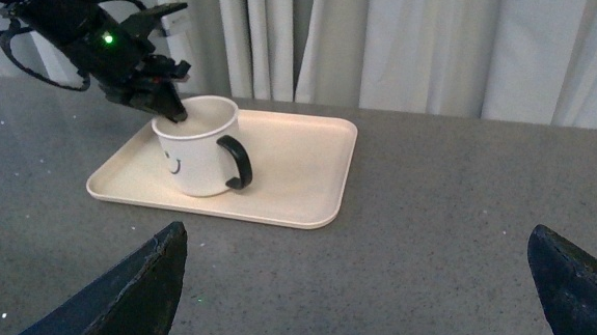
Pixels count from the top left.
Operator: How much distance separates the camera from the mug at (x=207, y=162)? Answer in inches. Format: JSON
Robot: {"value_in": 17.3}
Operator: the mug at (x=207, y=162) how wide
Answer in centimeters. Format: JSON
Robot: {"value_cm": 8.2}
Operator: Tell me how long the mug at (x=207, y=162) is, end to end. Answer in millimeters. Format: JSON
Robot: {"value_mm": 120}
